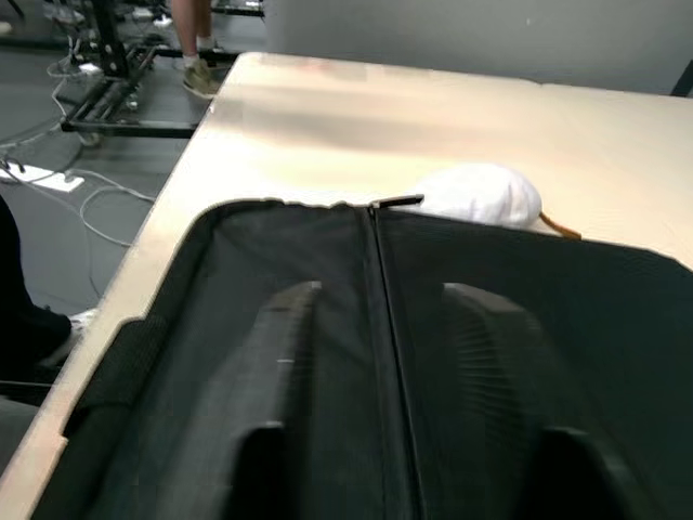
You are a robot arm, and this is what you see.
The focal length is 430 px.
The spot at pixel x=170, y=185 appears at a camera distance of 13.2 in.
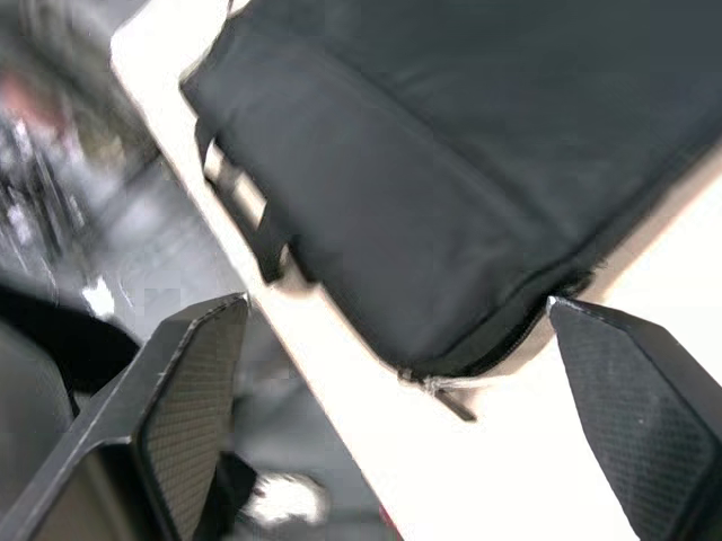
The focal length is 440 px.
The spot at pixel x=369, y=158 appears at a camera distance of 9.1 in.
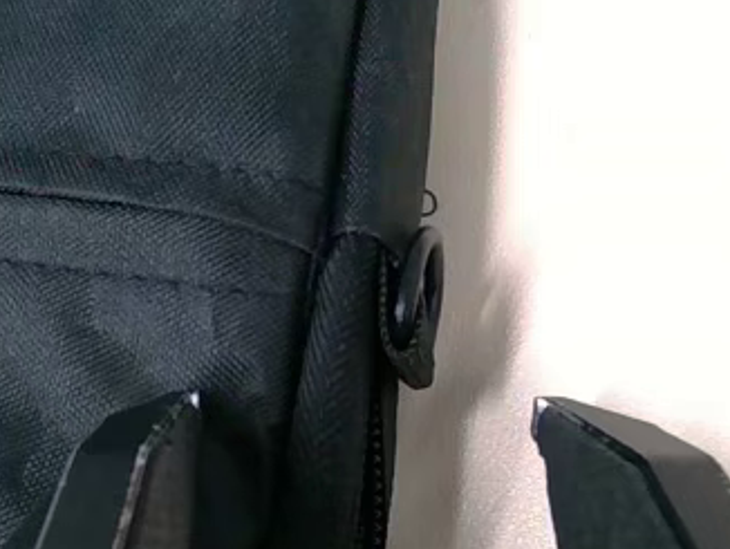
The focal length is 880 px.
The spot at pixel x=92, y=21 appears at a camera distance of 4.4 in.
